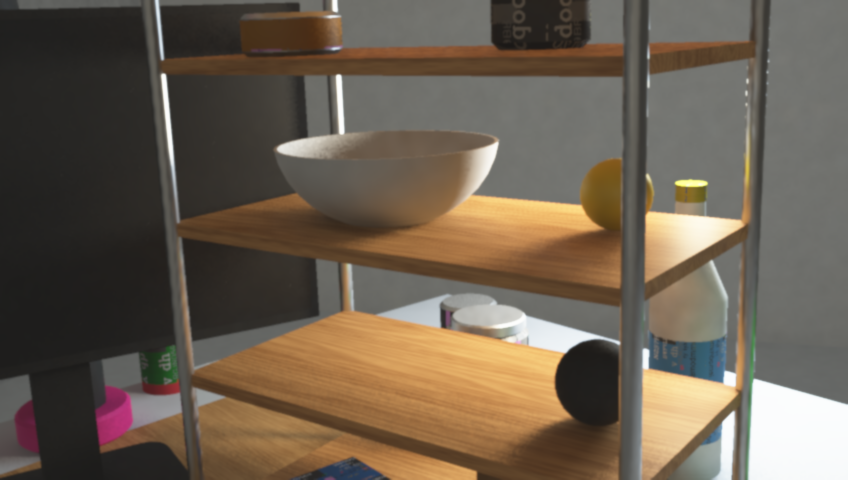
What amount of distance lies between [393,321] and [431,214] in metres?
0.251

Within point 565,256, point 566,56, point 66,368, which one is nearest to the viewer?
point 566,56

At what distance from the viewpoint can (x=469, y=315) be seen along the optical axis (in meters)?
1.041

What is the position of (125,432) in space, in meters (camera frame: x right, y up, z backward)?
(-0.355, -0.229, -1.129)

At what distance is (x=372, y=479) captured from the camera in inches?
35.41

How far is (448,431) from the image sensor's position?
28.84 inches

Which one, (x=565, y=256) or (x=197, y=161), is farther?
(x=197, y=161)

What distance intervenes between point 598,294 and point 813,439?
0.579 metres

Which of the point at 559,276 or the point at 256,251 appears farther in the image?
the point at 256,251

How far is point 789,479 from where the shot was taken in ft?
3.152

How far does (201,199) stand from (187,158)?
0.146 ft

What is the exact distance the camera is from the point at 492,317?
1031 mm

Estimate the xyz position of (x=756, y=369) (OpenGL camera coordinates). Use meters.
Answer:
(1.308, -0.509, -3.729)

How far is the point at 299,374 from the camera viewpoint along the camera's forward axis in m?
0.864

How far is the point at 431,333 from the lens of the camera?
3.160 feet

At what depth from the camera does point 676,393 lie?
0.789m

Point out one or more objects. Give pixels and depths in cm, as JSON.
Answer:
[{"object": "can", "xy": [291, 34], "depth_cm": 76.4}]

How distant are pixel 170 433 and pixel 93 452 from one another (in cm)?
15.7
